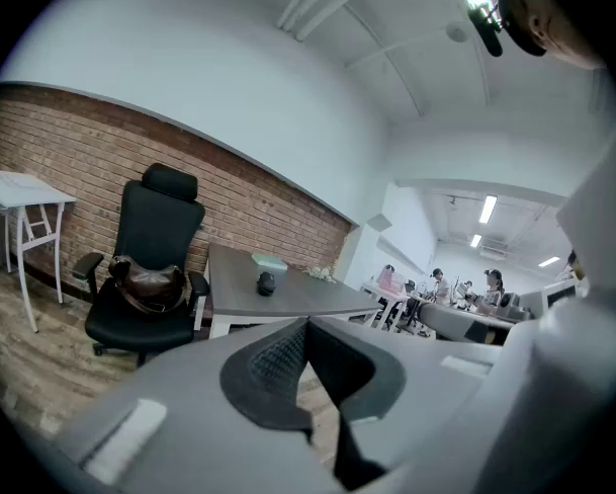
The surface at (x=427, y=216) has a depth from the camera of 370.2 centimeters.
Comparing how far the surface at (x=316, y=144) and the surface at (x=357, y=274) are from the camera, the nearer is the surface at (x=316, y=144).
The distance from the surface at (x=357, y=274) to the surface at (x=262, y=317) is 162.5 centimeters.
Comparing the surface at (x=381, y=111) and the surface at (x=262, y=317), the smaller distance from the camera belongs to the surface at (x=262, y=317).
